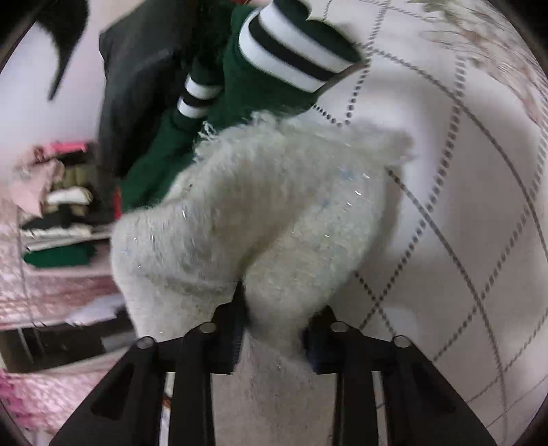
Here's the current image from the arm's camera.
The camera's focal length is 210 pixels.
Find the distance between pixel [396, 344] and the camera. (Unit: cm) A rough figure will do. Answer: 6cm.
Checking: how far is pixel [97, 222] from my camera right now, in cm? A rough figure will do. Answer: 123cm.
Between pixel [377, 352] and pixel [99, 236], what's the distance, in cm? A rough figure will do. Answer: 170cm.
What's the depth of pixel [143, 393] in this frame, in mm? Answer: 40mm.
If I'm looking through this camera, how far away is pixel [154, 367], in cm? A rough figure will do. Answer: 6cm.
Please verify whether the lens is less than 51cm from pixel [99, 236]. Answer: No.
